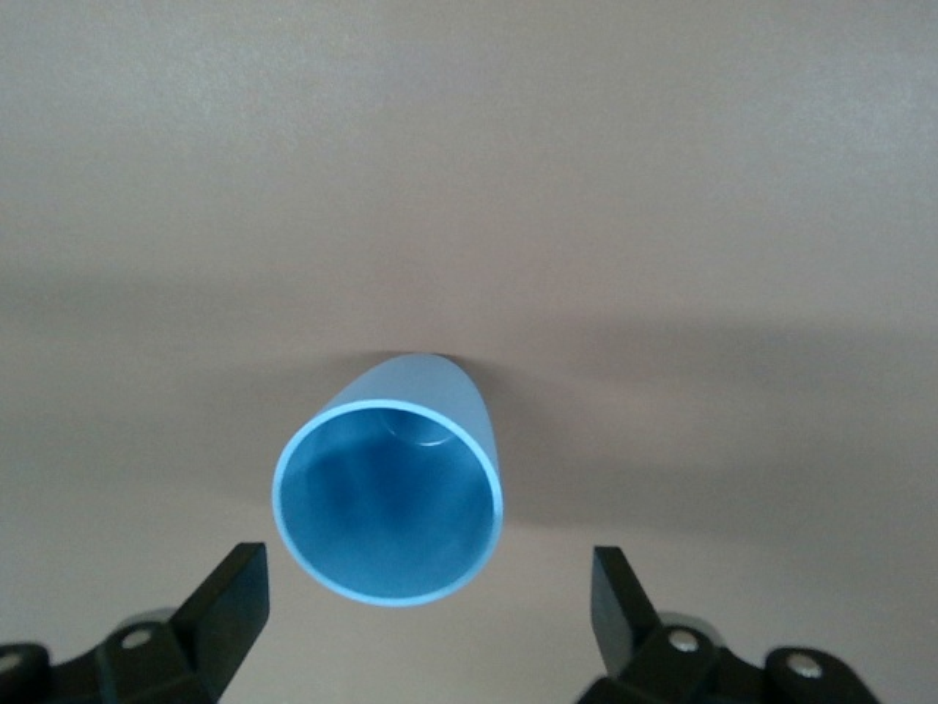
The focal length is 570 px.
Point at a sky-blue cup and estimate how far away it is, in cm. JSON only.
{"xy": [389, 487], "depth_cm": 26.2}
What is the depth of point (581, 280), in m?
0.272
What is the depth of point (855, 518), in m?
0.298
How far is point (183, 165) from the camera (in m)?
0.267
